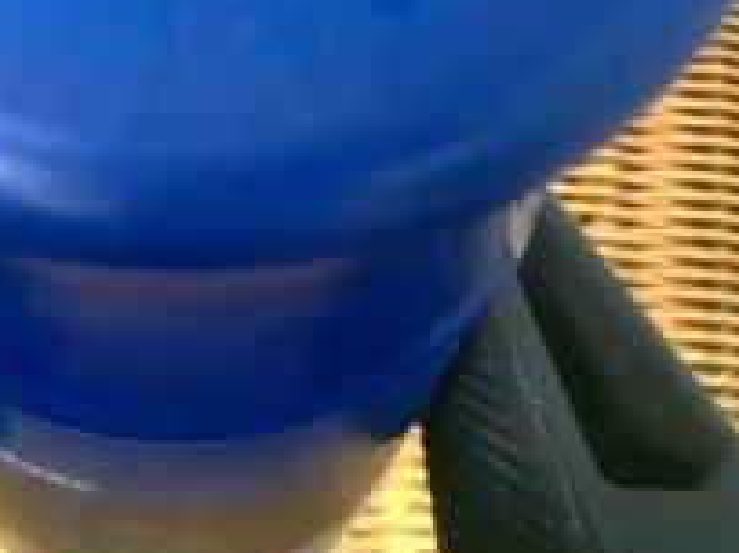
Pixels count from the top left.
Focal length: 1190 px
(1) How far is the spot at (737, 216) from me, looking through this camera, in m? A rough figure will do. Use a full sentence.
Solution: The range from the camera to the spot at (737, 216) is 0.31 m.
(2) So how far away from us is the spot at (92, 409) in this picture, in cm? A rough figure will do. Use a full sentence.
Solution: Relative to the camera, the spot at (92, 409) sits at a depth of 7 cm.
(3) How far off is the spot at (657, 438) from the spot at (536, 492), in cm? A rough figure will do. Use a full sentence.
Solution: Measured in 3D, the distance from the spot at (536, 492) to the spot at (657, 438) is 1 cm.
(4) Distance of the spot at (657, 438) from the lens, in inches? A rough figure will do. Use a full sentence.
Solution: The estimated depth of the spot at (657, 438) from the camera is 4 in.
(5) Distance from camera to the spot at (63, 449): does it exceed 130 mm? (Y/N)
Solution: N
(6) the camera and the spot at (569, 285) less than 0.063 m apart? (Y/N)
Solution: N
